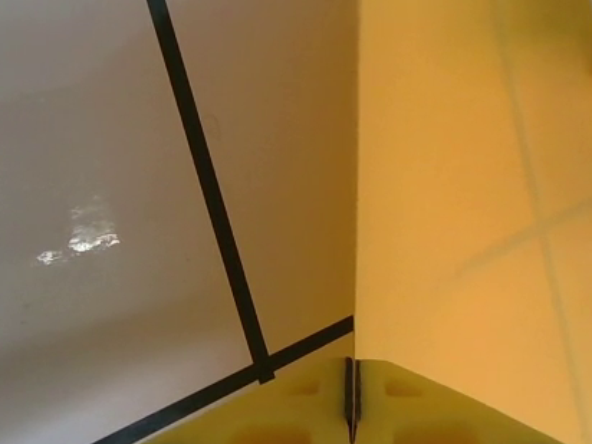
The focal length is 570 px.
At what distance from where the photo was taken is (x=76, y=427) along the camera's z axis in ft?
0.38

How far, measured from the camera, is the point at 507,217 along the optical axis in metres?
0.17

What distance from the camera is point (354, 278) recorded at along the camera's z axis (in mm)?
144

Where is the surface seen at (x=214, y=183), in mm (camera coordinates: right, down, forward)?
(-18, -9, 126)

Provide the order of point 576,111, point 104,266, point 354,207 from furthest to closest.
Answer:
point 576,111 → point 354,207 → point 104,266

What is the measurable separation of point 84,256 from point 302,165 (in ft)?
0.17

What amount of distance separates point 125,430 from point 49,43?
78mm

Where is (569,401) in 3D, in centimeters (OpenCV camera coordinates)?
(9.0, 5.9, 18.4)

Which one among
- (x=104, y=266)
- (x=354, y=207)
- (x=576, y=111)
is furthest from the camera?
(x=576, y=111)

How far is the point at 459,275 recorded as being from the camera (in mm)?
160

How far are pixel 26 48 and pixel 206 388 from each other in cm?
7.8

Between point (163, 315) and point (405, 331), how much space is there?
0.06 meters

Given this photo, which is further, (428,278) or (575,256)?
(575,256)

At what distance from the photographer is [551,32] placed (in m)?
0.18

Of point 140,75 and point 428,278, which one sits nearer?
point 140,75

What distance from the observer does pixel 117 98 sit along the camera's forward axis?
0.12 meters

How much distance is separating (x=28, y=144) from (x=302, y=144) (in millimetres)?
58

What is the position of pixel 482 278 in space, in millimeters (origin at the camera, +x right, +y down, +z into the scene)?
(55, 16, 164)

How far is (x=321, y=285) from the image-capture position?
0.458 feet

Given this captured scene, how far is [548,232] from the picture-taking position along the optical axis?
17.7cm

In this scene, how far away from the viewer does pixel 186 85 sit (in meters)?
0.12

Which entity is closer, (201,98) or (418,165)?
(201,98)

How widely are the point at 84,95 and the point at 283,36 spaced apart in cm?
4.7
